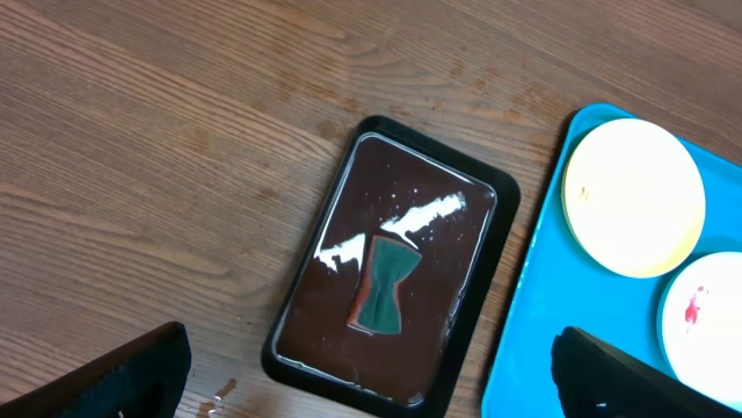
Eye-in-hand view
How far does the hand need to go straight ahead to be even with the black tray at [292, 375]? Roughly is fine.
That'd be 0.19 m.
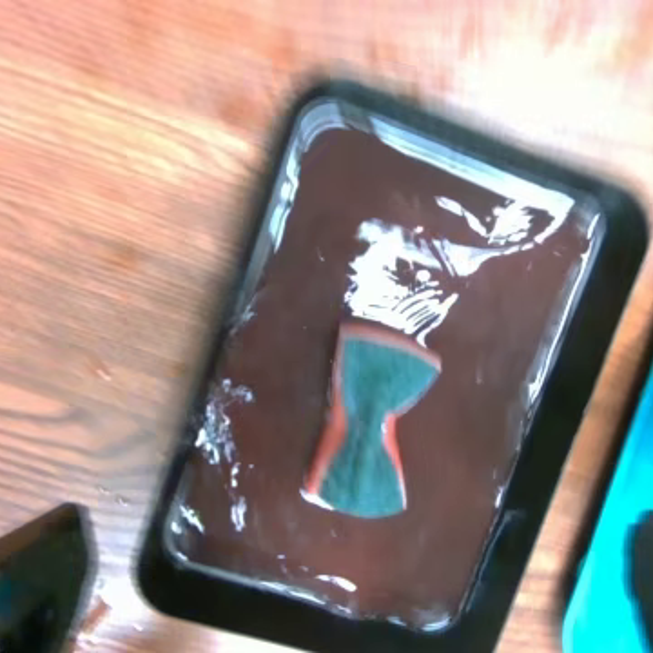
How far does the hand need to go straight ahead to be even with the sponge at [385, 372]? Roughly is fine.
That'd be 0.21 m.
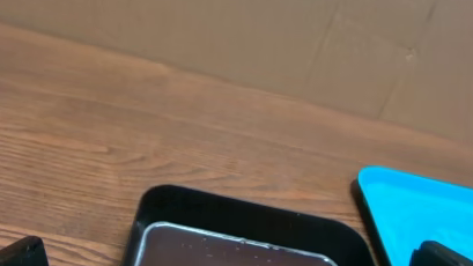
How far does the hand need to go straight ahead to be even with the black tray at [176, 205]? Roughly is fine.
That'd be 0.18 m.
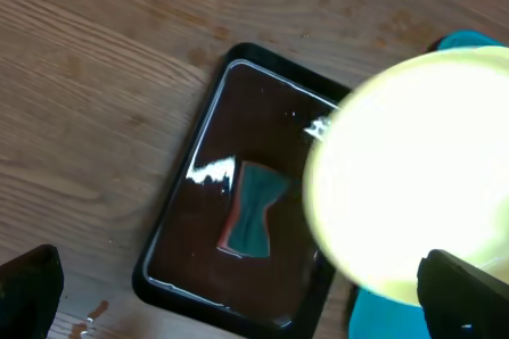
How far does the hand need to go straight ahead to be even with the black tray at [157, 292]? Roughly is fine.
That'd be 0.19 m.
